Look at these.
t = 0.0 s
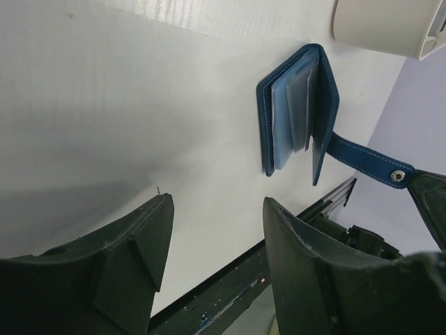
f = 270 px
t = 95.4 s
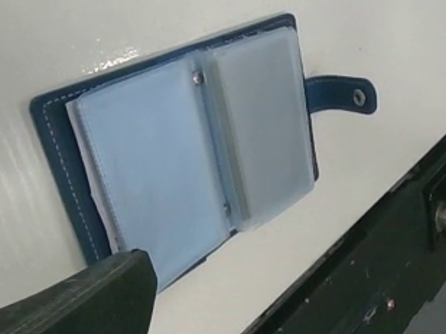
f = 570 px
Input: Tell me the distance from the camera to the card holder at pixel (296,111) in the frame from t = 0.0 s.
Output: 24.5 centimeters.
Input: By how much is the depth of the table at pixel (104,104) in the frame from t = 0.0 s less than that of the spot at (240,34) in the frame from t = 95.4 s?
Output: 17.1 centimeters.
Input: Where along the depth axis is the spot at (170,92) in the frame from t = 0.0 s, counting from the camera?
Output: 14.3 centimeters.
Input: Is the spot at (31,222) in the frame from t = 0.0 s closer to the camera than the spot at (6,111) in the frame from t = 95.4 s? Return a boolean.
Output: True
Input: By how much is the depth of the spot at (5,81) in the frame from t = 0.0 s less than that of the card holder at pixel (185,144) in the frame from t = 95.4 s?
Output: 17.5 centimeters.
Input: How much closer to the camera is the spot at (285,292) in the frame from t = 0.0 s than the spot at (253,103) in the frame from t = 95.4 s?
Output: 19.4 centimeters.
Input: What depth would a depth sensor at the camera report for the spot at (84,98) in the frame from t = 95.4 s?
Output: 22.8 centimeters.
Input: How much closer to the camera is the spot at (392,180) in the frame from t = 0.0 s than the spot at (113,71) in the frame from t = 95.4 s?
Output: 3.5 centimeters.
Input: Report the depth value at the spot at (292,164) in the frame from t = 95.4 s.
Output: 31.4 centimeters.
